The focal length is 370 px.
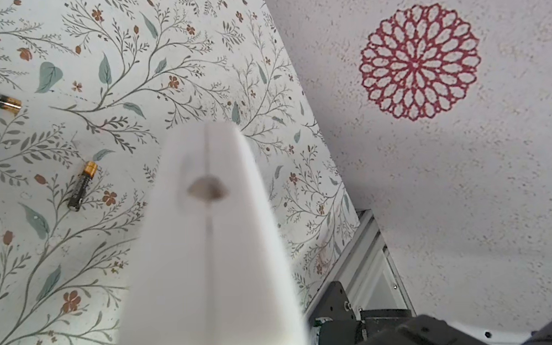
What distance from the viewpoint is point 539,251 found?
2.180 ft

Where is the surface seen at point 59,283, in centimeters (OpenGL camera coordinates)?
(-16.9, -8.1, -26.4)

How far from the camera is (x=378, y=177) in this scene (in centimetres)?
73.8

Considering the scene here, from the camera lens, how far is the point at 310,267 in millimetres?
548

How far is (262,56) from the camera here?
596mm

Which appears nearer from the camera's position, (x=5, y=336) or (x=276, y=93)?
(x=5, y=336)

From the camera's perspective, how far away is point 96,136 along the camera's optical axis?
321 mm

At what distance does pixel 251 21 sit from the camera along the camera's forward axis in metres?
0.597

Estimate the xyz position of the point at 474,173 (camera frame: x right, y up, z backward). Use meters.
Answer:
(0.309, 0.000, -0.664)

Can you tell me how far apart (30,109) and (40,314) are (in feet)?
0.504

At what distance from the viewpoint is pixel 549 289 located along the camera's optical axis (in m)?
0.678

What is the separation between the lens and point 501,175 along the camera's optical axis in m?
0.651

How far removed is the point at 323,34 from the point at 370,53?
8.9 cm

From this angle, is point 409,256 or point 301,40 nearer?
point 301,40

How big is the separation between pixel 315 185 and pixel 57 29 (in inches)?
16.77

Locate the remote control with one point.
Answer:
(208, 323)

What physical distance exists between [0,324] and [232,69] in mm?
397

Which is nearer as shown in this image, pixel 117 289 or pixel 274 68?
pixel 117 289
